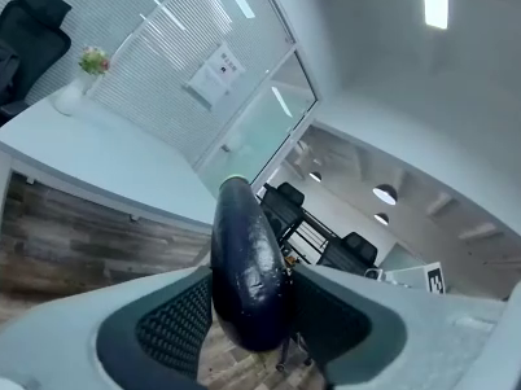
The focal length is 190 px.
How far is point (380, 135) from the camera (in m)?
2.066
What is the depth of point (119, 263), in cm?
109.0
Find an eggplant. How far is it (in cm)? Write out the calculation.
Pixel: (250, 257)
Edges: (211, 266), (284, 261)
Size in pixels = √((284 − 211)² + (266 − 261)²) = 73 px
Actual size ≈ 4.0 cm
Distance from the camera = focal length × actual size / size in pixels = 190 × 4.0 / 73 = 10.4 cm
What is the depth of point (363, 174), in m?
5.190
